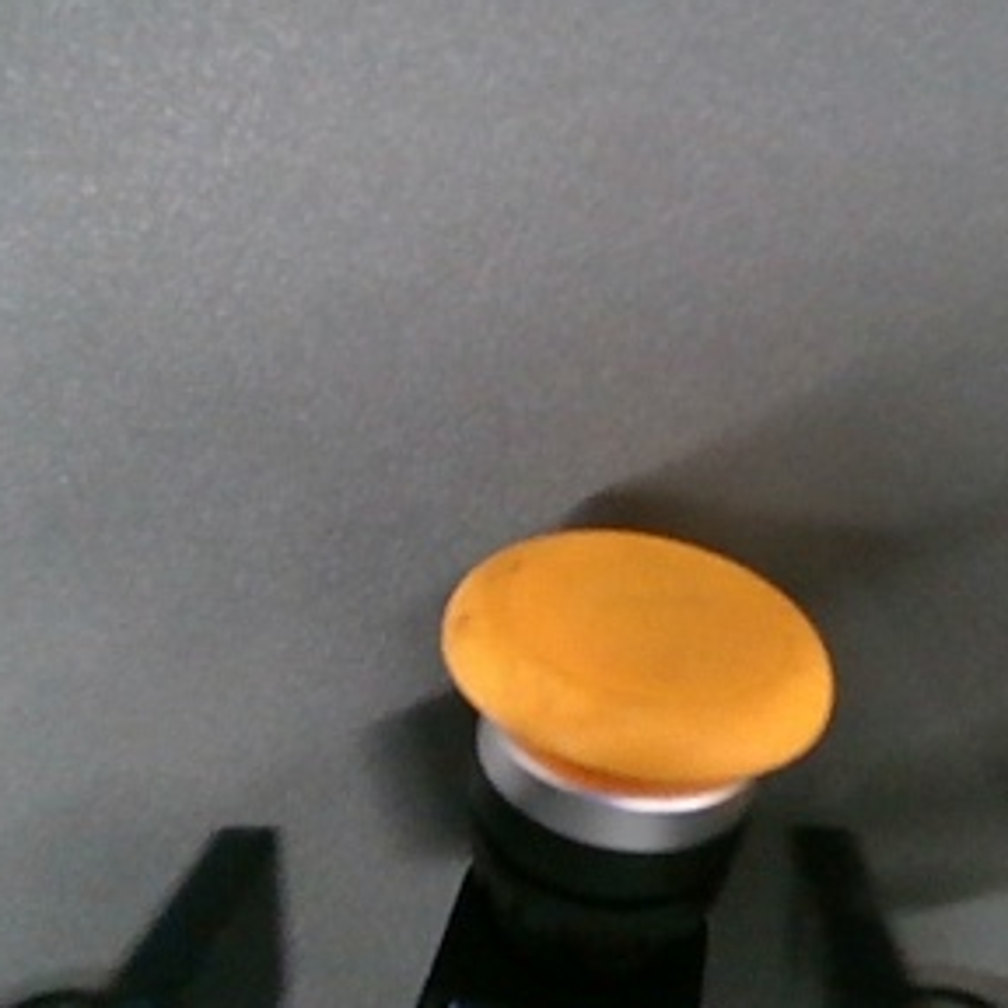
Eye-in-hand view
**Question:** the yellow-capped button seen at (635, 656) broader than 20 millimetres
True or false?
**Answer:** True.

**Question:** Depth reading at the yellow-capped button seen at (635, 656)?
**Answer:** 127 millimetres.

